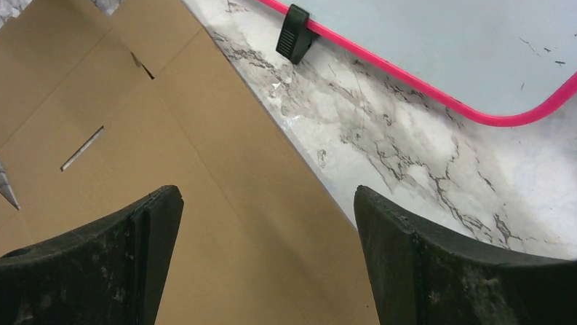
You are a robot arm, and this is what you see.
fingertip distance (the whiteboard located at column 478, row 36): 11.8 centimeters
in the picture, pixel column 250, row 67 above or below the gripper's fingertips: above
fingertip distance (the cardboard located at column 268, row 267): 8.8 centimeters
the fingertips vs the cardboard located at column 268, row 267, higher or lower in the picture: higher
